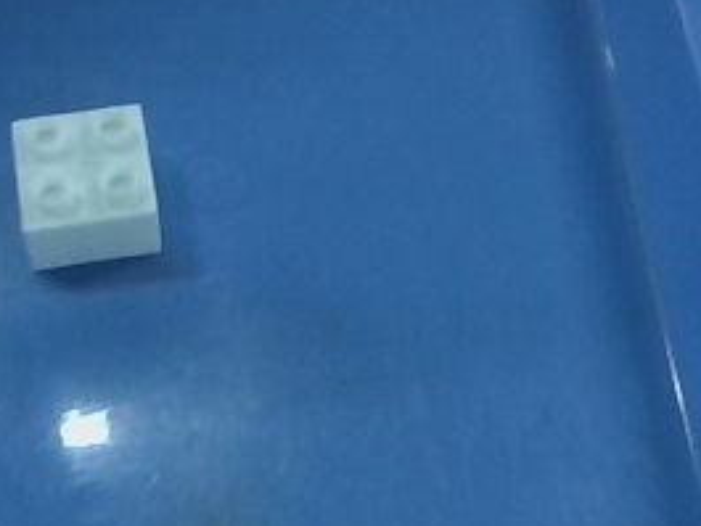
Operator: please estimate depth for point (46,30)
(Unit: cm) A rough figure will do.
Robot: 33
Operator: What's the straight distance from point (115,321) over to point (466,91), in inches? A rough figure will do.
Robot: 5
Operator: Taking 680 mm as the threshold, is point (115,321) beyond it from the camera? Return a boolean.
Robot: False
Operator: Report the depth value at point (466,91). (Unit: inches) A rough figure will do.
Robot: 13
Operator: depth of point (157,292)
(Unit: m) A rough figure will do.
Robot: 0.30
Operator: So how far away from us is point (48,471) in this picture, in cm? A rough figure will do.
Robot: 27
